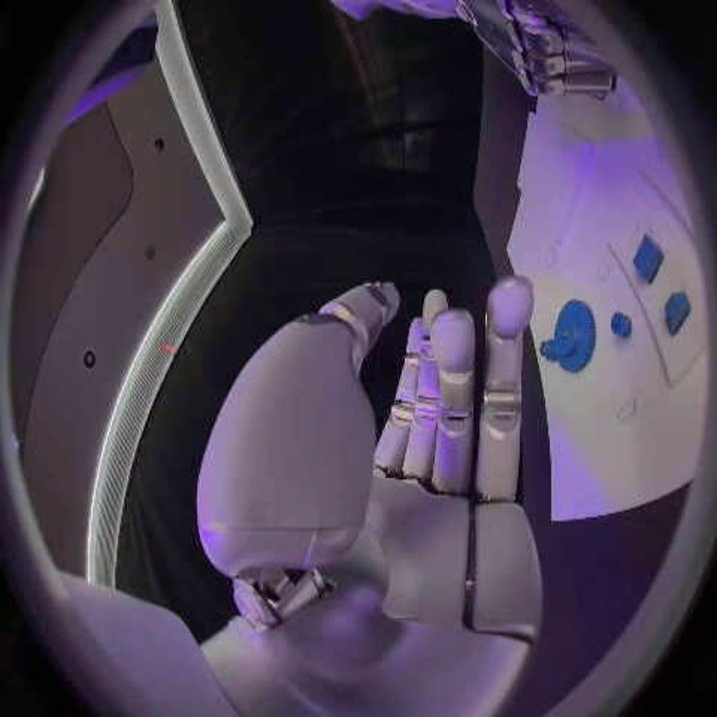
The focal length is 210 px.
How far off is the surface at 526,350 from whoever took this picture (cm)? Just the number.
26.8
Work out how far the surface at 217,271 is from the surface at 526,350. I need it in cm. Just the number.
174.7
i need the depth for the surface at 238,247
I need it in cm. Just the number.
136.6
